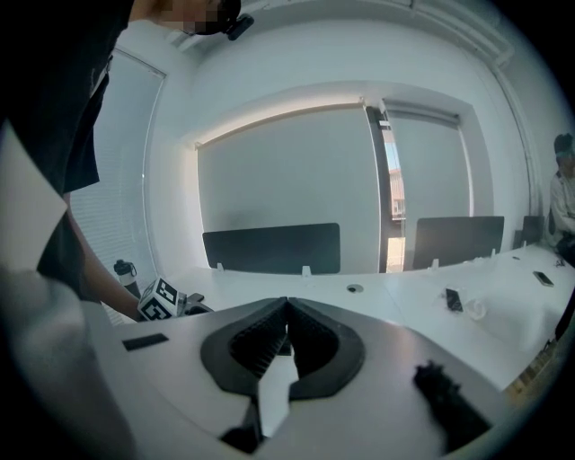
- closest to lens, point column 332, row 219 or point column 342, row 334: point column 342, row 334
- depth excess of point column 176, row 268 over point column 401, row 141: 18 cm
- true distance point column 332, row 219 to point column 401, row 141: 65 cm
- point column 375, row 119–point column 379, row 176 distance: 40 cm
